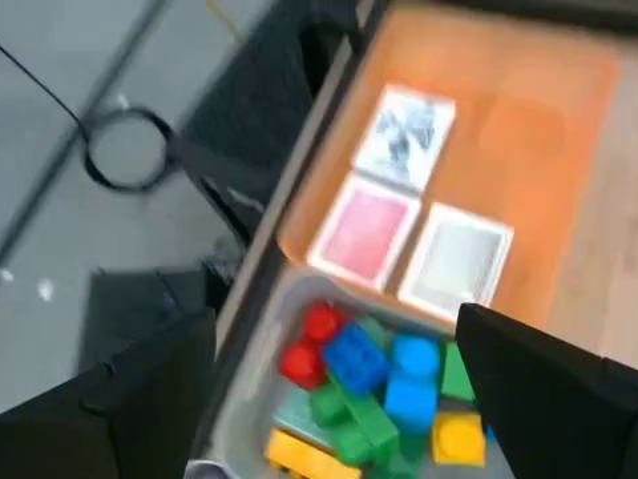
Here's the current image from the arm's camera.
Between the spot at 449,386 and the spot at 230,132, the one more in the foreground is the spot at 449,386.
The spot at 374,306 has a depth from the camera of 29.6 cm.
In camera coordinates, the spot at 608,300 has a depth of 33.8 cm.
Relative to the camera, the spot at 301,300 sits at a depth of 30.9 cm.
The spot at 534,29 lies at roughly 41.6 cm from the camera.
